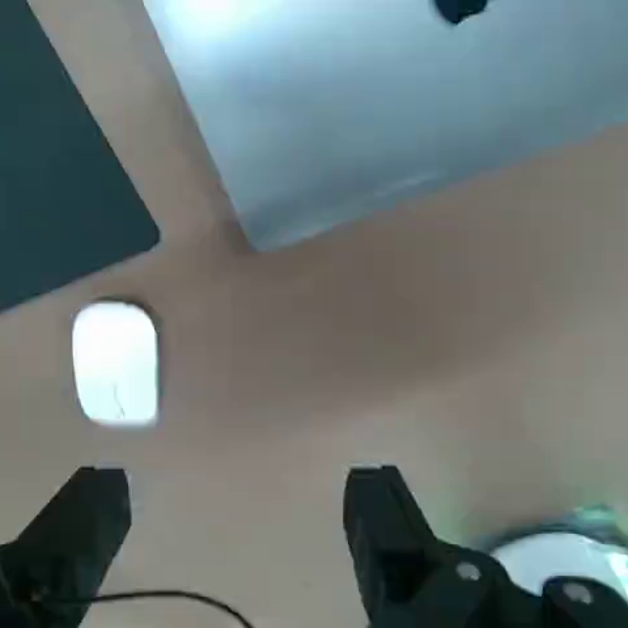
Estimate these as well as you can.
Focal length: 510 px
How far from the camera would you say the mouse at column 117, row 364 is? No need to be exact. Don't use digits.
three hundred sixty-eight millimetres
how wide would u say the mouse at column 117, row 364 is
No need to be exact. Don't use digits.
sixty-three millimetres
